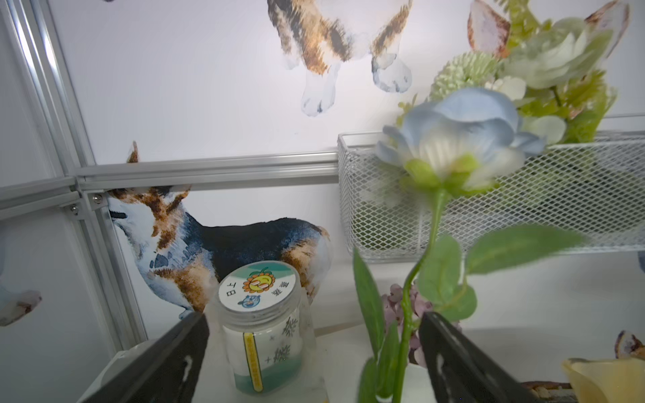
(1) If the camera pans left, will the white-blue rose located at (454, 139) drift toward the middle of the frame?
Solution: no
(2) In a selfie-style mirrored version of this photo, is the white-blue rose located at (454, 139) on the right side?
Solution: no
